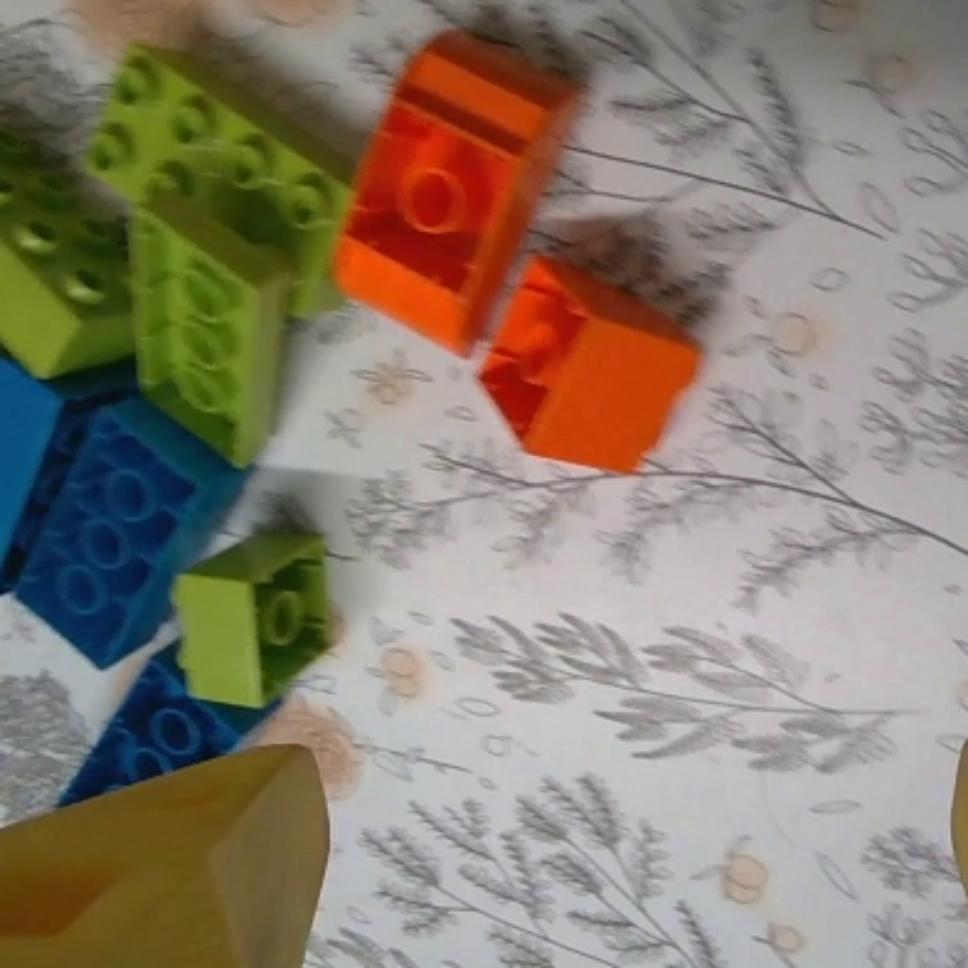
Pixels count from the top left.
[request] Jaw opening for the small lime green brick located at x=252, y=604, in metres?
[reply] Roughly 0.037 metres.
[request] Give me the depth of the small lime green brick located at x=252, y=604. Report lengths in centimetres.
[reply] The small lime green brick located at x=252, y=604 sits about 21.6 centimetres away.
